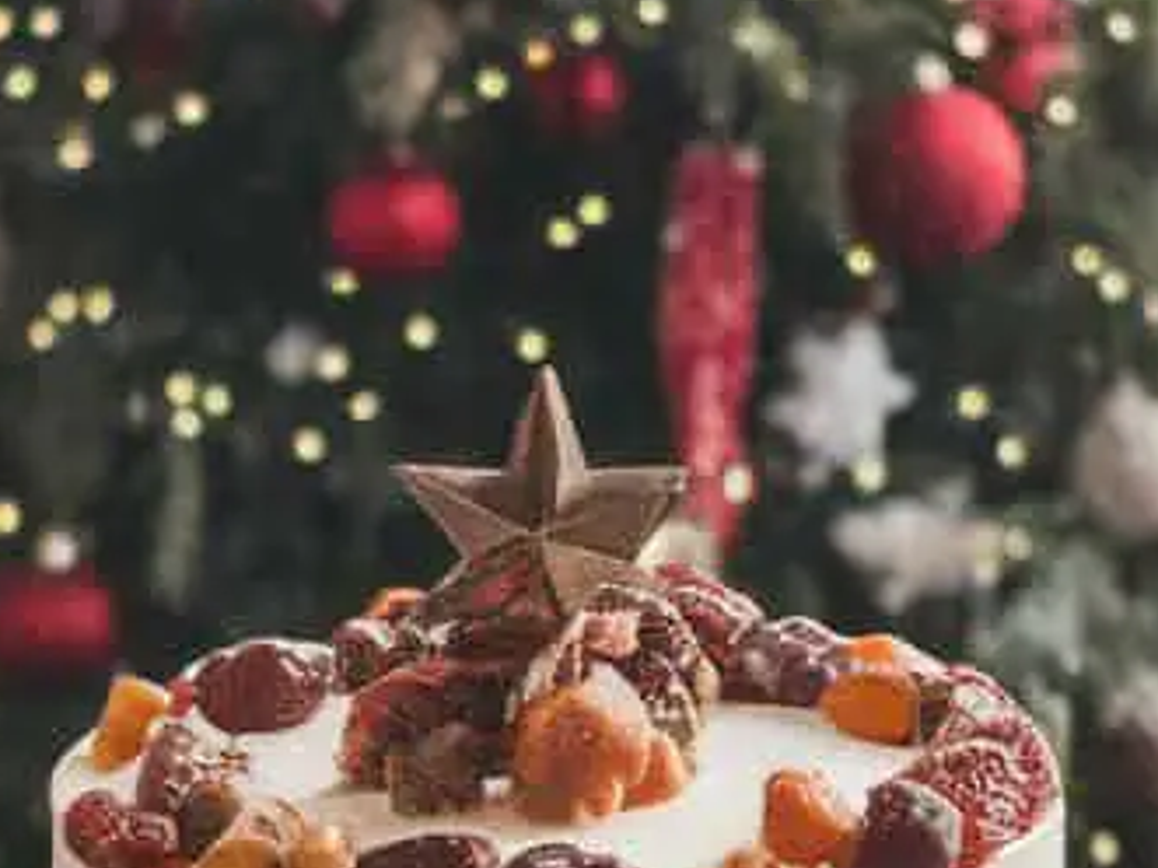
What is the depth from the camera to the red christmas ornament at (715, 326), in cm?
289.8
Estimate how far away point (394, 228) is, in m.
2.90
